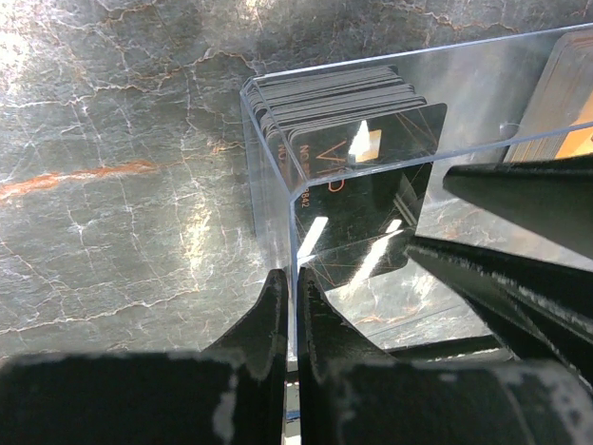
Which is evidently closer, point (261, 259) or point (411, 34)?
point (411, 34)

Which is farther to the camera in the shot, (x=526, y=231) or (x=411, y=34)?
(x=526, y=231)

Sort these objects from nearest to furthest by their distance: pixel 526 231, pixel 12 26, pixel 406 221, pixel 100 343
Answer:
pixel 12 26, pixel 406 221, pixel 100 343, pixel 526 231

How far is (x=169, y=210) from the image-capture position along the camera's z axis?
174 mm

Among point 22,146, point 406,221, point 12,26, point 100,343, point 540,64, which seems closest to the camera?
point 12,26

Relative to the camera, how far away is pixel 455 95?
0.591ft

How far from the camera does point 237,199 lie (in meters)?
0.18

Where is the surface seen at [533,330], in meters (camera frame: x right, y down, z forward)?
(0.076, 0.035, 0.130)

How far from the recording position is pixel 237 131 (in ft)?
0.52

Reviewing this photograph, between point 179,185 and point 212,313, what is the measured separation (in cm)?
9.5

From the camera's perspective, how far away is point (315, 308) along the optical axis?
10.2cm

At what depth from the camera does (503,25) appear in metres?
0.16

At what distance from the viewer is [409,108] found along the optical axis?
131mm

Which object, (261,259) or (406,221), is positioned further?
(261,259)

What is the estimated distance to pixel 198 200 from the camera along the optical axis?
0.574ft

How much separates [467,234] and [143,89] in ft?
0.71

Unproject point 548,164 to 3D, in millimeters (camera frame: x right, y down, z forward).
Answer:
(83, -19, 134)

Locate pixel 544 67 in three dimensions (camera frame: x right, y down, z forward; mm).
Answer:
(112, -71, 185)

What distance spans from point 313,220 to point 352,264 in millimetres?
36

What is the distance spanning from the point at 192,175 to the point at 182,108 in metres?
0.03

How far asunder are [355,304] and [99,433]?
26.3 centimetres

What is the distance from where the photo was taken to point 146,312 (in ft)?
0.71

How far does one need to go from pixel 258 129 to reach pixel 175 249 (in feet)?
0.28
